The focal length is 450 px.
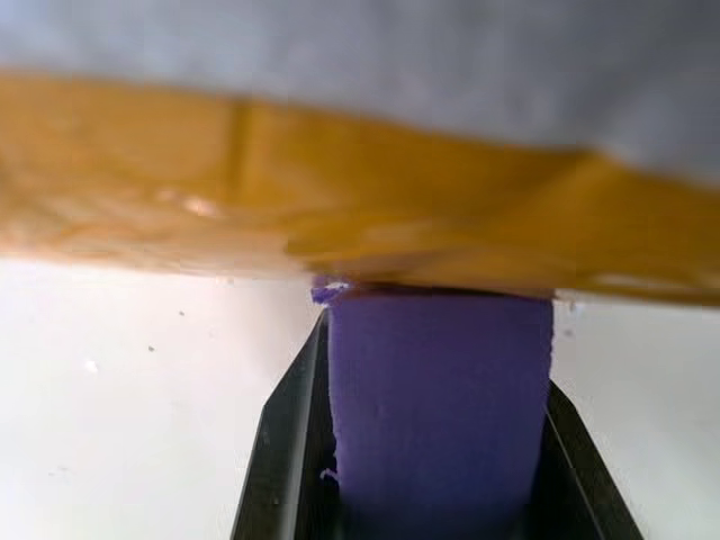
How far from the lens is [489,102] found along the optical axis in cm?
4.8

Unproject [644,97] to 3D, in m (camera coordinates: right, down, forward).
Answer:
(0.030, -0.018, 0.046)

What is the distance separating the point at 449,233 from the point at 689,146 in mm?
27

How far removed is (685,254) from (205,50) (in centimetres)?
6.3

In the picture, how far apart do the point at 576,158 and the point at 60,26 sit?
0.203ft

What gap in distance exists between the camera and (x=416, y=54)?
45 mm

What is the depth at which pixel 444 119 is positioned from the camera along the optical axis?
0.048m

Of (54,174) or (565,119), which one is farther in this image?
(54,174)

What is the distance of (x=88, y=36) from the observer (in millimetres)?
52

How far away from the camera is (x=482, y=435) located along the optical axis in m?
0.055

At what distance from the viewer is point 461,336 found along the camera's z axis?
53mm

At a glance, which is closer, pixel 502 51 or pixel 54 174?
pixel 502 51

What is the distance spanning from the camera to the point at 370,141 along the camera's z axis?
0.155 ft

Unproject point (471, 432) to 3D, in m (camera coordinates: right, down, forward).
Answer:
(0.014, 0.020, 0.055)

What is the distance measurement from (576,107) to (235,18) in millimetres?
39

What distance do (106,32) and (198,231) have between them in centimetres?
3.0

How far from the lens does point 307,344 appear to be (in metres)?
0.076

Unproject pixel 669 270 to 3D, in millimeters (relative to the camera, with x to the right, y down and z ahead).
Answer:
(43, 0, 60)

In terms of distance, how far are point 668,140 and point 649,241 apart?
0.042 feet

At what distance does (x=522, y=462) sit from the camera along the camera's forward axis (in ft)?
0.193
